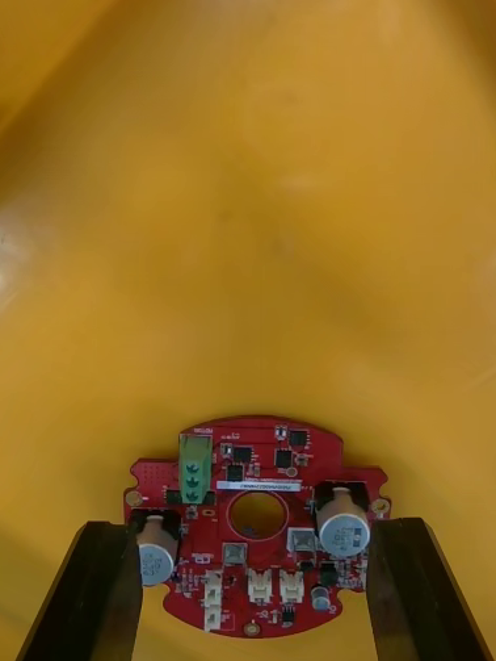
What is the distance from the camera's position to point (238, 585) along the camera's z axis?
0.190 metres

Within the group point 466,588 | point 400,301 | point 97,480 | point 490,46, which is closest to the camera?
point 490,46

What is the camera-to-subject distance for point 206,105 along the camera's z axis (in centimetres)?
12.7

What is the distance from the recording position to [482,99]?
124 millimetres

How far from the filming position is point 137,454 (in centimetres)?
17.8

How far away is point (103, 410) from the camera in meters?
0.171

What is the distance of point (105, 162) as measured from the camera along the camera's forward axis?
0.440ft

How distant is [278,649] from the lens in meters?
0.226

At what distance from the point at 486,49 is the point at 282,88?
0.165 feet

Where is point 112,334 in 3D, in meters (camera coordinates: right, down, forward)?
(-0.041, 0.001, 0.158)

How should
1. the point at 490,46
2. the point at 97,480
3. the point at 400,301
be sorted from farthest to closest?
the point at 97,480 → the point at 400,301 → the point at 490,46

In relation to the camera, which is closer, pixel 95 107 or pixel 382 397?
pixel 95 107

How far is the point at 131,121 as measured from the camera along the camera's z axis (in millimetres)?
129

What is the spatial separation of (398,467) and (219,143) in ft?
0.399

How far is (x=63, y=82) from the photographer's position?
0.125m

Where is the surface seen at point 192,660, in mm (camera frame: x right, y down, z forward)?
(-24, 142, 231)

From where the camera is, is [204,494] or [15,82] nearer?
[15,82]

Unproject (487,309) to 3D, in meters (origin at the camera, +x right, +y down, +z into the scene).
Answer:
(0.071, -0.006, 0.151)

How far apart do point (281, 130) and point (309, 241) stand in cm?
3.1

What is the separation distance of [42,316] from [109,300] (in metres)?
0.021

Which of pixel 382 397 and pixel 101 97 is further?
pixel 382 397

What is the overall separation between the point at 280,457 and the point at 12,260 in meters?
0.103
